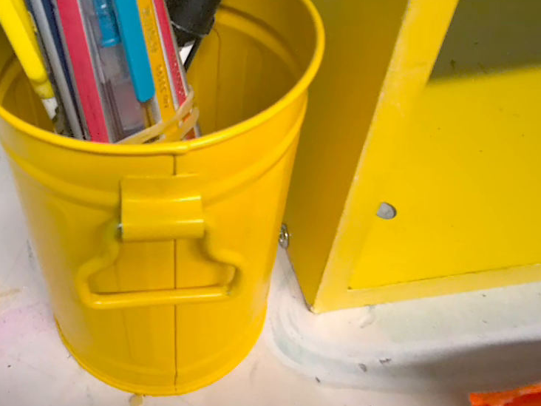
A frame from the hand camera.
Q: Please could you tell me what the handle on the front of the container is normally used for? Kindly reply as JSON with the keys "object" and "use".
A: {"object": "handle", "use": "gripping and lifting the container"}
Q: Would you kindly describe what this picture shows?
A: A yellow metal bucket holding pens and other stationery stands on a white surface beside a yellow box-like object.
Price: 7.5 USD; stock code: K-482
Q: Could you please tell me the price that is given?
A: The price given is 7.5 USD.
Q: Between the pencil cup at (151,265) and pixel (202,361), how far is it? Report lengths in cm.
A: 5.9cm.
Q: how far apart pixel (378,373) and pixel (377,73)
Report lengths in cm.
A: 11.0cm.
Q: whats closer to the camera the pencil cup at (151,265) or pixel (72,381)
A: The pencil cup at (151,265).
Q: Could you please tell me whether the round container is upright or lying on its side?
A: Standing upright
